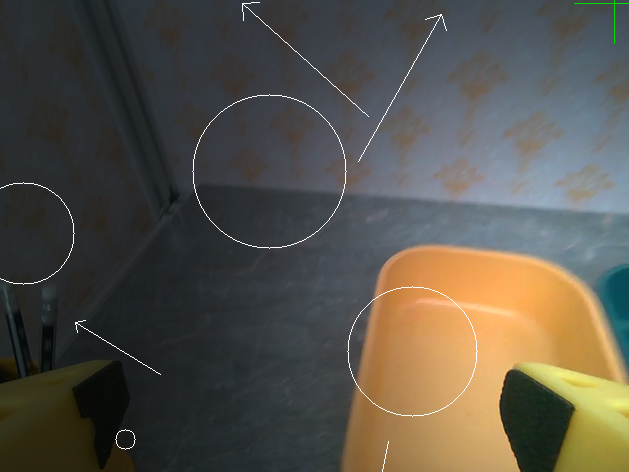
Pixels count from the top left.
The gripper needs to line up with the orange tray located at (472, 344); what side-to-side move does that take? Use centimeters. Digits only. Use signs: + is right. 13.9
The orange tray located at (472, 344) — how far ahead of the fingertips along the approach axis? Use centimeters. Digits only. 19.6
